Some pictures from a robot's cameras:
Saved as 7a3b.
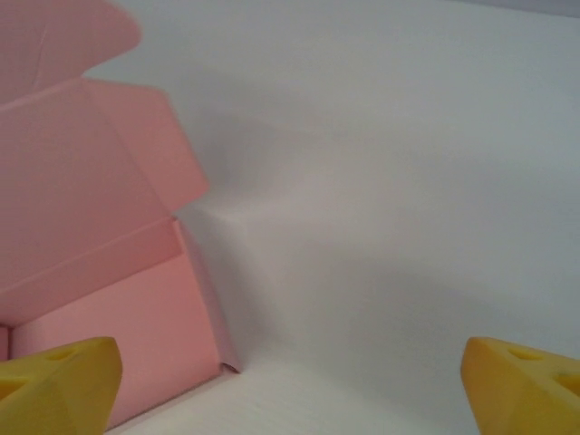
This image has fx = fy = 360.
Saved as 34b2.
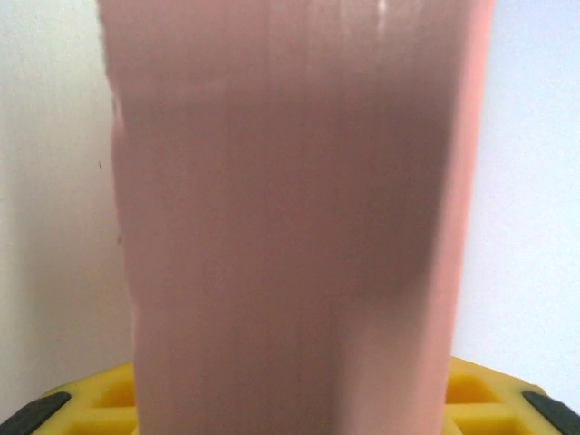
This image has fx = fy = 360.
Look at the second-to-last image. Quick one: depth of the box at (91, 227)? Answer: About 8.5 inches
